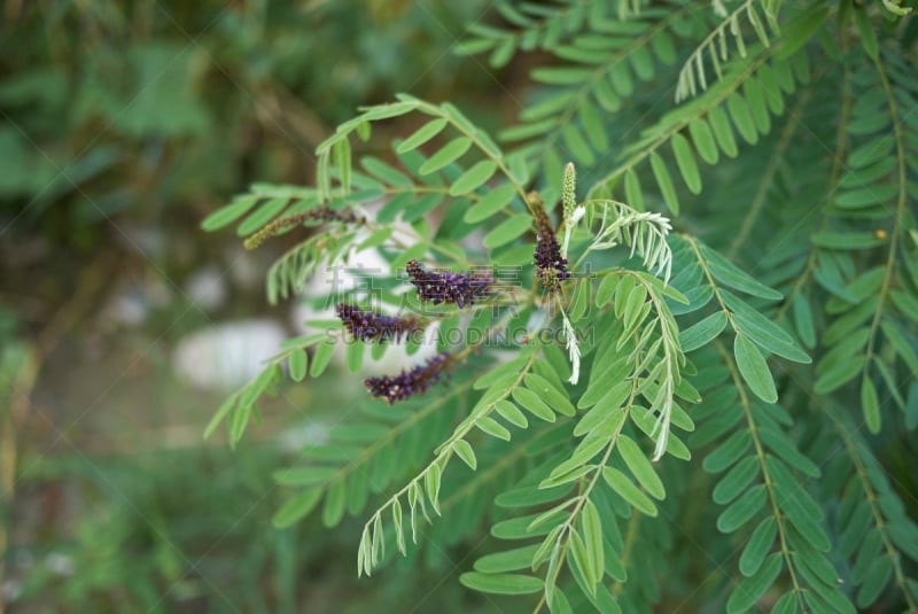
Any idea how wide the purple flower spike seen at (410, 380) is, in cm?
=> It measures about 1.2 centimeters.
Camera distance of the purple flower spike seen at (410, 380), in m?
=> The camera is 0.590 meters from the purple flower spike seen at (410, 380).
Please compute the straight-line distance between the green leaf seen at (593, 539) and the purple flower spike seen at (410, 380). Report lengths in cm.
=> Straight line: 12.7 centimeters.
